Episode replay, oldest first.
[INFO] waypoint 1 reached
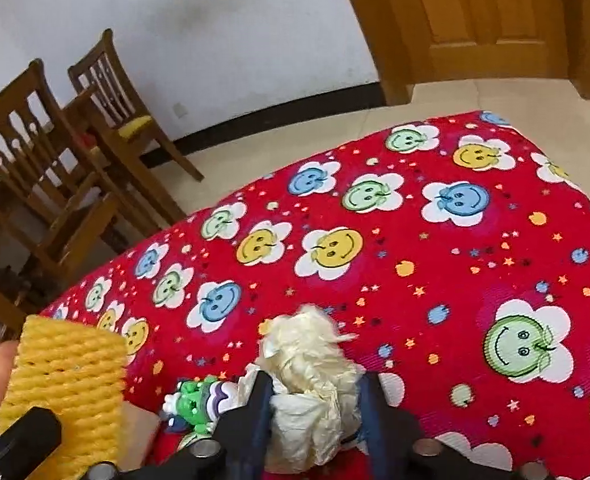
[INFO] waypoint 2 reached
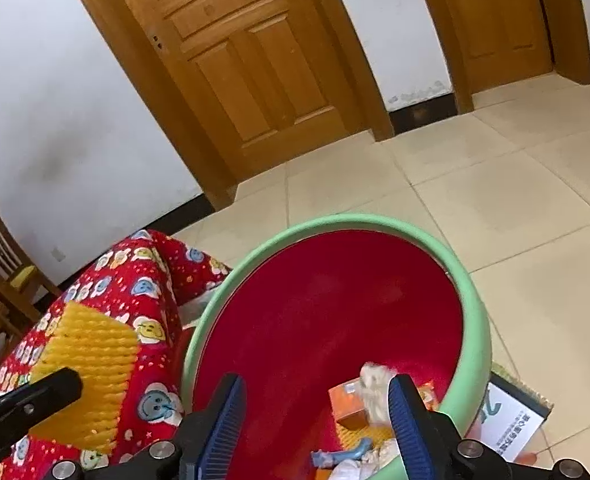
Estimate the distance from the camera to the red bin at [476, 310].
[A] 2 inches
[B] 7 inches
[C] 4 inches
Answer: [B] 7 inches
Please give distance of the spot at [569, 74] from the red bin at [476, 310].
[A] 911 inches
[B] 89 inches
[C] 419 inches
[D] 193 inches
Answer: [B] 89 inches
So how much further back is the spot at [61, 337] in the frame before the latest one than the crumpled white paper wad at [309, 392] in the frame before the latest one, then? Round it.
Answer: 1 inch.
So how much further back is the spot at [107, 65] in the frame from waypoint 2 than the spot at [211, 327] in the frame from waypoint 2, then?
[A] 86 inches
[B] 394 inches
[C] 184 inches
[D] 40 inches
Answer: [D] 40 inches
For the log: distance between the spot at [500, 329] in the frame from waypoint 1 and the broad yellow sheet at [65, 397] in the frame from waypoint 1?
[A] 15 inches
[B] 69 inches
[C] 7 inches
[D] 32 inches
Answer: [C] 7 inches
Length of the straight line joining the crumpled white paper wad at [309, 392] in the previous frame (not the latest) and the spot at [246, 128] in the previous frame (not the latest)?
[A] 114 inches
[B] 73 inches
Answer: [B] 73 inches
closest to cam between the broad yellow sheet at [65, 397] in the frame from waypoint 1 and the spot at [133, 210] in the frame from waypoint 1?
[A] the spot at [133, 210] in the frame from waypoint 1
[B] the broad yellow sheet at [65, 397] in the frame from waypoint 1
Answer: [B] the broad yellow sheet at [65, 397] in the frame from waypoint 1
